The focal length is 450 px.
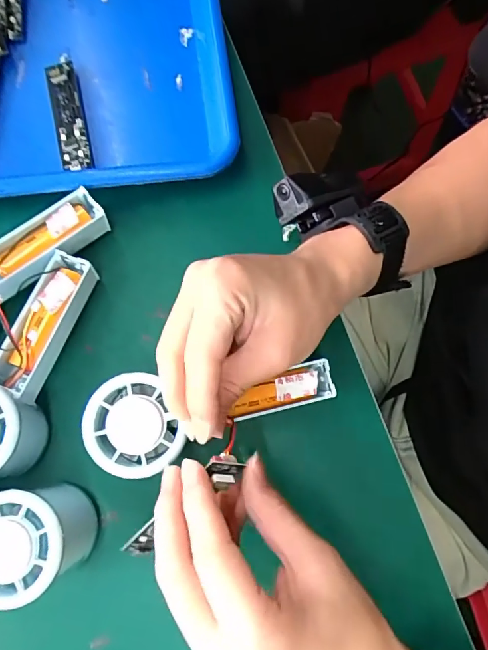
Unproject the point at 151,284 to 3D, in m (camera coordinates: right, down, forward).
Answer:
(-0.068, -0.030, 0.331)

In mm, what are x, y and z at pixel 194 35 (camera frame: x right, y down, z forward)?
(-40, -234, 364)

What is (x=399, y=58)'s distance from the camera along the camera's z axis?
2.065ft

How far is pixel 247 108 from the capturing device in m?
0.34

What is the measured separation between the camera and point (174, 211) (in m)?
0.33

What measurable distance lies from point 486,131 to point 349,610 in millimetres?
336

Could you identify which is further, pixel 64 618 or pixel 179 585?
pixel 64 618

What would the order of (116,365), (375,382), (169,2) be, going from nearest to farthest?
(116,365)
(169,2)
(375,382)

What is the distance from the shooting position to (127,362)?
1.040 ft

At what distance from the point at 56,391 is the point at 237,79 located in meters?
0.27

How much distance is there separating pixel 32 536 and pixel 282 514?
134 mm

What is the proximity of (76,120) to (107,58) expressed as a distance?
6.5 cm

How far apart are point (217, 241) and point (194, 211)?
0.03 m

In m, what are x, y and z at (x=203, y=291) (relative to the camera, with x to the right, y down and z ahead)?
(-0.020, -0.017, 0.224)

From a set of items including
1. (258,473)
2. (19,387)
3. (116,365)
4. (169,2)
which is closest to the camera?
(258,473)

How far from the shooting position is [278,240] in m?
0.34

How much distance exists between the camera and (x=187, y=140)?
349 millimetres

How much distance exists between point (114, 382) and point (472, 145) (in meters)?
0.30

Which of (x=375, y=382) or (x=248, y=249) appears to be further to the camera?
(x=375, y=382)

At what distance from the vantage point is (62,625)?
28.3cm

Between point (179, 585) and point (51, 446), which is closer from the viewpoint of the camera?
point (179, 585)

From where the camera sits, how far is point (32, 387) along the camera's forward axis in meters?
0.28

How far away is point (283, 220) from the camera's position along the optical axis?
307 millimetres
